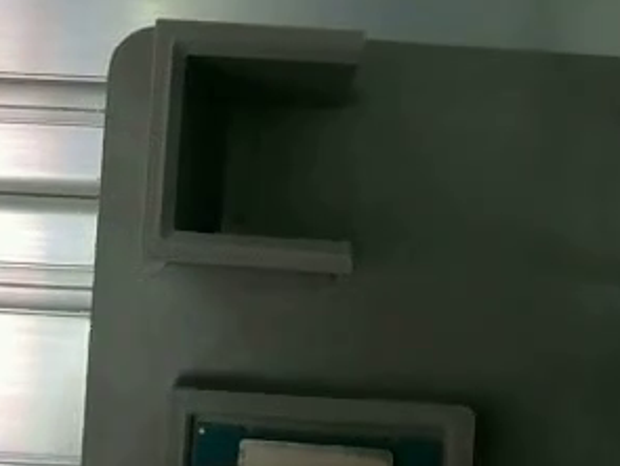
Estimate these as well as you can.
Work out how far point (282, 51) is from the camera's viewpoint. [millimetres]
about 133 mm
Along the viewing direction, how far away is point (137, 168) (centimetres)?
about 16.7 cm
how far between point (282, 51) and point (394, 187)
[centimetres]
about 4.7 cm
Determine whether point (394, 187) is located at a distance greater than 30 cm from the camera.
no
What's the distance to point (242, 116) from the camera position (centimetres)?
about 16.8 cm
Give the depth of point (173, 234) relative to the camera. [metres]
about 0.130 m
